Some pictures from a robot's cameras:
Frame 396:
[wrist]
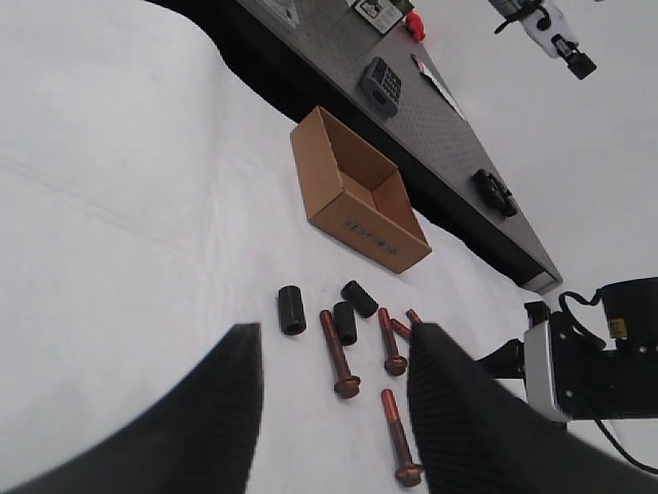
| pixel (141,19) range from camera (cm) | 46 |
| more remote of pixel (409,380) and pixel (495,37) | pixel (495,37) |
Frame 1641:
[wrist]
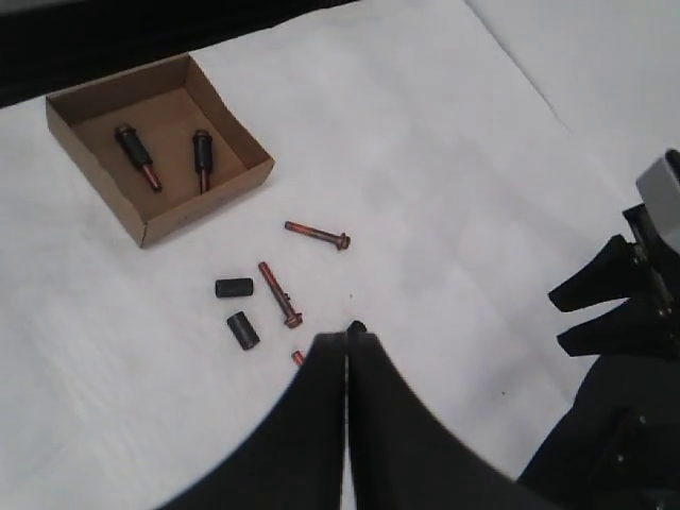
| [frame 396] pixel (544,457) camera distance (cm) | 7 |
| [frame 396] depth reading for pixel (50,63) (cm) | 34 |
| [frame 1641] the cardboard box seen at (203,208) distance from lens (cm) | 49 |
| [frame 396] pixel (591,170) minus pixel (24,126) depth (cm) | 74 |
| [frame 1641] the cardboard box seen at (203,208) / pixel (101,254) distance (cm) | 10 |
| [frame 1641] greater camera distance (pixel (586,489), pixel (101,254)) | pixel (586,489) |
